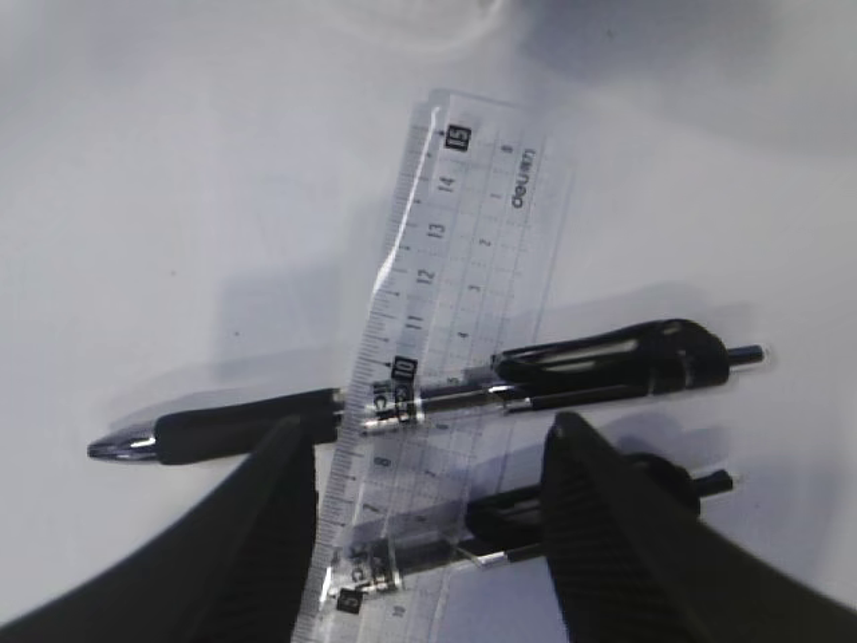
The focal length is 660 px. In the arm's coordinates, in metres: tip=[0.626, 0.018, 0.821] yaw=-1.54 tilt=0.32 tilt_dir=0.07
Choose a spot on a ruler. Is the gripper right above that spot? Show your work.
Ruler: at (484, 184)
Where the gripper would land: (424, 398)
Offset right in the picture ≈ 0.013 m
Offset up in the picture ≈ 0.048 m
Picture right, in the arm's axes = (cos(yaw), sin(yaw)) = (cos(-1.54), sin(-1.54)) = (0.031, -1.000)
Picture up, in the arm's axes = (-sin(yaw), cos(yaw)) = (1.000, 0.031)
Move = offset right × picture right + offset up × picture up = 0.013 × (0.031, -1.000) + 0.048 × (1.000, 0.031) = (0.048, -0.012) m
Target = tip + move = (0.626, 0.018) + (0.048, -0.012) = (0.674, 0.006) m
Distance to move = √(0.048² + (-0.012)²) = 0.049 m
Lined up (within 0.02 m)? 0.049 ≥ 0.02, so no
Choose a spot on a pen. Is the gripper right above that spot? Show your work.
Pen: at (664, 355)
Where the gripper would land: (424, 398)
Offset right in the picture ≈ 0.052 m
Offset up in the picture ≈ 0.009 m
Picture right, in the arm's axes = (cos(yaw), sin(yaw)) = (cos(-1.54), sin(-1.54)) = (0.031, -1.000)
Picture up, in the arm's axes = (-sin(yaw), cos(yaw)) = (1.000, 0.031)
Move = offset right × picture right + offset up × picture up = 0.052 × (0.031, -1.000) + 0.009 × (1.000, 0.031) = (0.011, -0.052) m
Target = tip + move = (0.626, 0.018) + (0.011, -0.052) = (0.637, -0.034) m
Distance to move = √(0.011² + (-0.052)²) = 0.053 m
Lined up (within 0.02 m)? 0.053 ≥ 0.02, so no
